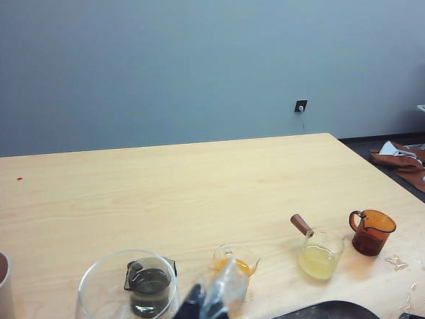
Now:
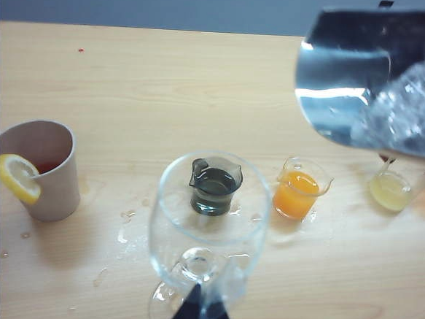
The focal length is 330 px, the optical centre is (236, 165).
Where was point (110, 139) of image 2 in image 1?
[47, 259]
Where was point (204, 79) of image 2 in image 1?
[140, 187]
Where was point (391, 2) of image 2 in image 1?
[305, 102]
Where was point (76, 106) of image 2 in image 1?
[13, 231]
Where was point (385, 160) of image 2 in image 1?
[305, 234]
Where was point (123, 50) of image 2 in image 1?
[61, 173]
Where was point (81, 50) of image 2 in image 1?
[19, 179]
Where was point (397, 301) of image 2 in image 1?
out of view
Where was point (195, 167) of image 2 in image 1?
[129, 270]
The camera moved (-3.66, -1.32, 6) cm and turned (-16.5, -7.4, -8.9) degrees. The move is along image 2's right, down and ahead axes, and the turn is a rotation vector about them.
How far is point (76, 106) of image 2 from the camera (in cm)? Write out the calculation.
Match in image 1: (13, 231)
Lens distortion: small
Without the rotation = (13, 231) rotated by (16.5, 7.4, 8.9) degrees = (71, 104)
Shift in x = 71 - 76 = -5 px, too small to triangulate
Depth ≈ 49.2 cm
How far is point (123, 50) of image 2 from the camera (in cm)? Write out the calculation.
Match in image 1: (61, 173)
Lens distortion: small
Without the rotation = (61, 173) rotated by (16.5, 7.4, 8.9) degrees = (114, 54)
Shift in x = 114 - 123 = -9 px, too small to triangulate
Depth ≈ 60.4 cm
